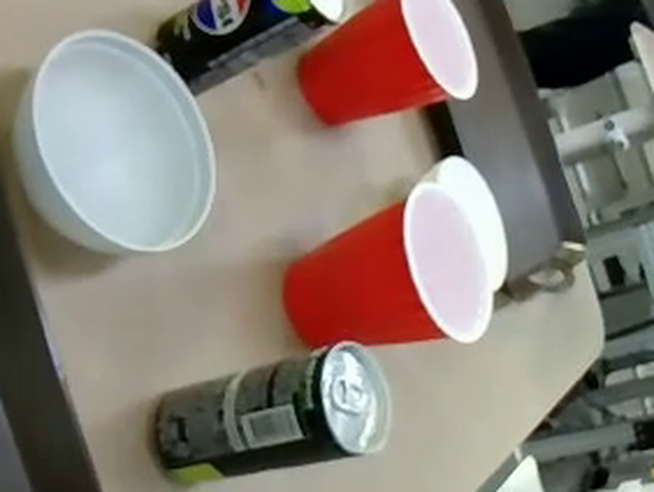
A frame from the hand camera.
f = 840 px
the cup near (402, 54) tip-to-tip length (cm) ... 12.9
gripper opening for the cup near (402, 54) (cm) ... 8.0
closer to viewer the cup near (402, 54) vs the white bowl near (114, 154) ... white bowl
